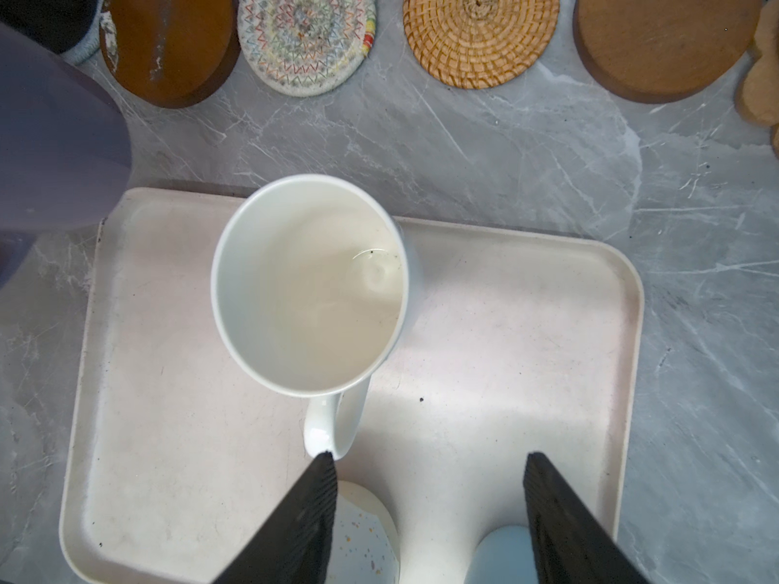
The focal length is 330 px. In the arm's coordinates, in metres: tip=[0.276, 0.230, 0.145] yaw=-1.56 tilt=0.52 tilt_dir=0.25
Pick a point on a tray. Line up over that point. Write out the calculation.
Tray: pixel (507, 375)
Where the gripper would land: (457, 370)
Gap right in the picture ≈ 0.033 m
Gap up in the picture ≈ -0.002 m
Picture right, in the arm's axes = (cos(yaw), sin(yaw)) = (cos(-1.56), sin(-1.56)) = (0.011, -1.000)
Picture up, in the arm's axes = (-sin(yaw), cos(yaw)) = (1.000, 0.011)
Move = gap right * picture right + gap up * picture up = 0.033 * (0.011, -1.000) + (-0.002) * (1.000, 0.011) = (-0.002, -0.033) m
Target = tip + move = (0.276, 0.230) + (-0.002, -0.033) = (0.274, 0.197) m
Distance to move = sqrt((-0.002)^2 + (-0.033)^2) = 0.033 m
Lined up before the move (within 0.02 m)? 0.033 >= 0.02, so no
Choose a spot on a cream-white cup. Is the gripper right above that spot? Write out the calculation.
Cream-white cup: pixel (296, 226)
Where the gripper would land: (457, 370)
Gap right in the picture ≈ -0.072 m
Gap up in the picture ≈ 0.079 m
Picture right, in the arm's axes = (cos(yaw), sin(yaw)) = (cos(-1.56), sin(-1.56)) = (0.011, -1.000)
Picture up, in the arm's axes = (-sin(yaw), cos(yaw)) = (1.000, 0.011)
Move = gap right * picture right + gap up * picture up = -0.072 * (0.011, -1.000) + 0.079 * (1.000, 0.011) = (0.078, 0.073) m
Target = tip + move = (0.276, 0.230) + (0.078, 0.073) = (0.354, 0.303) m
Distance to move = sqrt(0.078^2 + 0.073^2) = 0.107 m
Lined up (within 0.02 m)? 0.107 >= 0.02, so no
